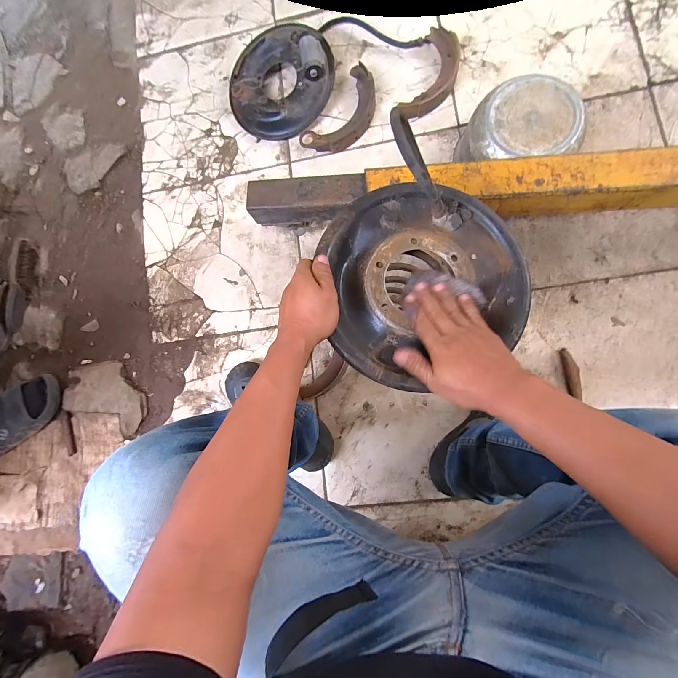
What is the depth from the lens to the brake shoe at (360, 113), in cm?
78.0
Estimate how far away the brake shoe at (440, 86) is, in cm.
74.7
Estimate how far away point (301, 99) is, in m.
0.759
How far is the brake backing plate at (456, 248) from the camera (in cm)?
40.9
